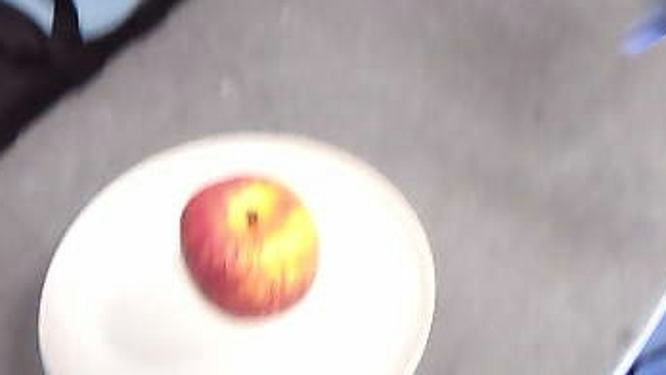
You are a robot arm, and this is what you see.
> Could you estimate how far the plate at (152, 372) is from the camera? Use cm.
45.1 centimeters
> Planning a pinch grasp on the apple at (249, 243): how wide is it? Use cm.
6.7 centimeters
> Please report the distance between the lens and the apple at (249, 243). Use cm.
42.8 centimeters
> For the log: distance between the apple at (249, 243) and the plate at (152, 372)? Use cm.
8.9 centimeters
